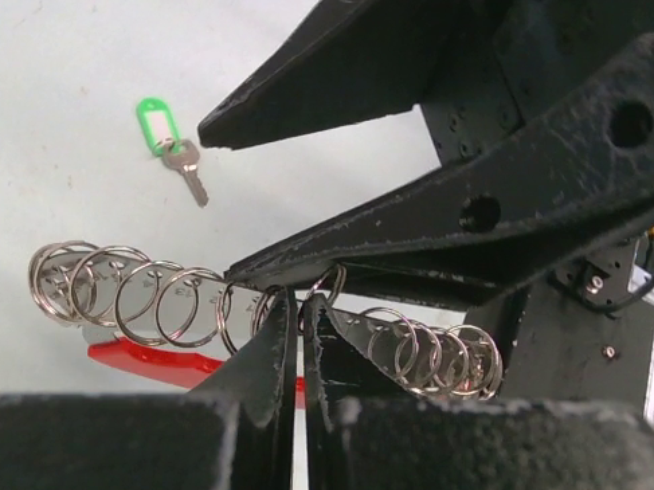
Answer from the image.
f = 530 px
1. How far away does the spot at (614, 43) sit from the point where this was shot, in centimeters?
10.7 centimeters or so.
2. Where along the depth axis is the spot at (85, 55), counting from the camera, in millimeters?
It's about 376 millimeters away.
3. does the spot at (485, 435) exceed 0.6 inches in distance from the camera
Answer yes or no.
Yes
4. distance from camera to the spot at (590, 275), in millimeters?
435 millimeters, roughly.
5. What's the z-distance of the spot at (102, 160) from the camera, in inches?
Maybe 13.7 inches.
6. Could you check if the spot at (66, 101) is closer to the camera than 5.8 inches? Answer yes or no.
No
